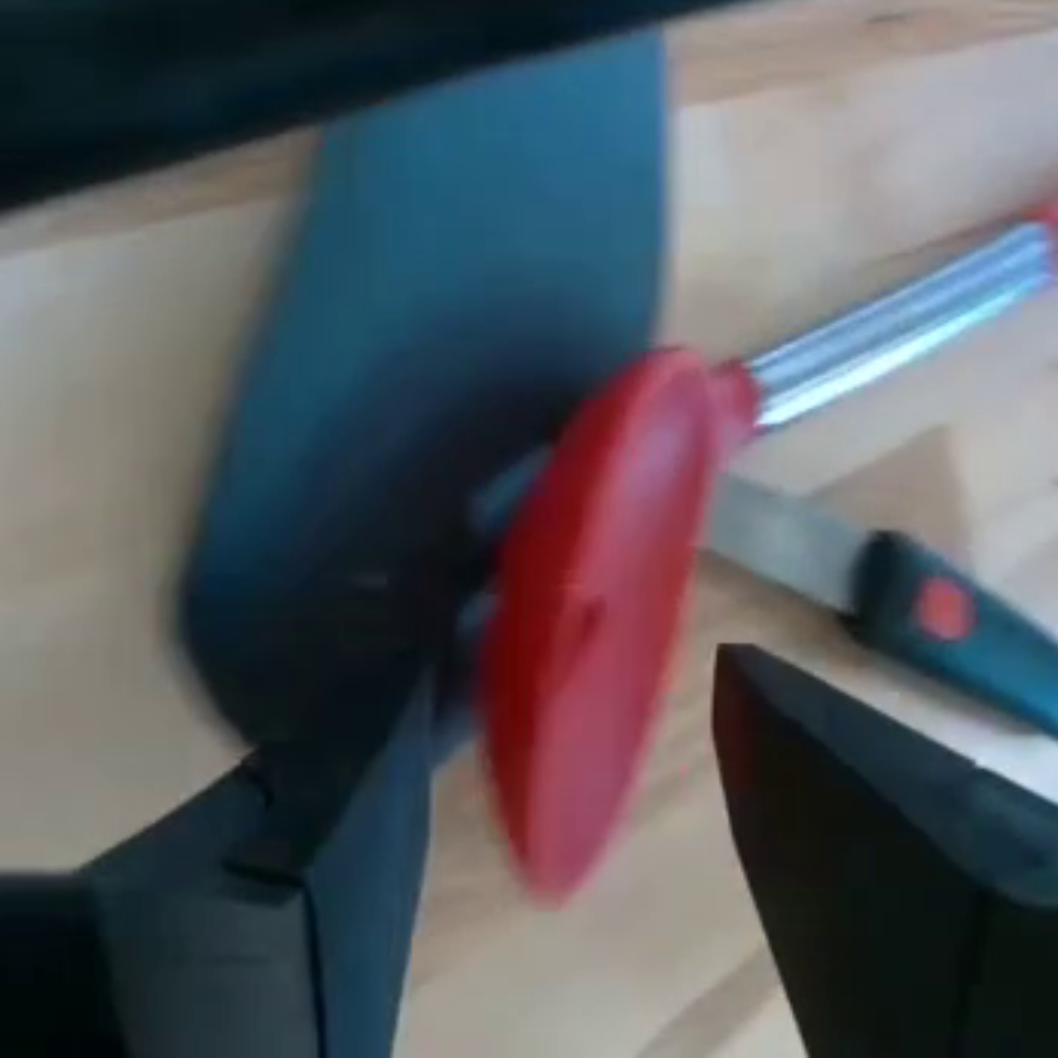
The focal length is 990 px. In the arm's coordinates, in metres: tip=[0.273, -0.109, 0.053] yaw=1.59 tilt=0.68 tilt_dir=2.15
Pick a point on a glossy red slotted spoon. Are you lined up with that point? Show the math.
Glossy red slotted spoon: at (583, 635)
Going straight down, the gripper lands at: (568, 687)
Offset right in the image ≈ 0.005 m
Offset up in the image ≈ 0.005 m
Image right, in the arm's axes = (cos(yaw), sin(yaw)) = (cos(1.59), sin(1.59)) = (-0.019, 1.000)
Image up, in the arm's axes = (-sin(yaw), cos(yaw)) = (-1.000, -0.019)
Move = offset right × image right + offset up × image up = 0.005 × (-0.019, 1.000) + 0.005 × (-1.000, -0.019) = (-0.005, 0.005) m
Target = tip + move = (0.273, -0.109) + (-0.005, 0.005) = (0.268, -0.104) m
Distance to move = √((-0.005)² + 0.005²) = 0.007 m
Lined up (within 0.02 m)? 0.007 < 0.02, so yes
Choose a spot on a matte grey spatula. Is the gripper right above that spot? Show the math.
Matte grey spatula: at (428, 422)
Going straight down, the gripper lands at: (568, 687)
Offset right in the image ≈ 0.015 m, after correcting for the viewing angle (in raw pixels, the point is left of the landing spot)
Offset up in the image ≈ 0.034 m
Image right, in the arm's axes = (cos(yaw), sin(yaw)) = (cos(1.59), sin(1.59)) = (-0.019, 1.000)
Image up, in the arm's axes = (-sin(yaw), cos(yaw)) = (-1.000, -0.019)
Move = offset right × image right + offset up × image up = 0.015 × (-0.019, 1.000) + 0.034 × (-1.000, -0.019) = (-0.034, 0.014) m
Target = tip + move = (0.273, -0.109) + (-0.034, 0.014) = (0.239, -0.095) m
Distance to move = √((-0.034)² + 0.014²) = 0.037 m
Lined up (within 0.02 m)? 0.037 ≥ 0.02, so no
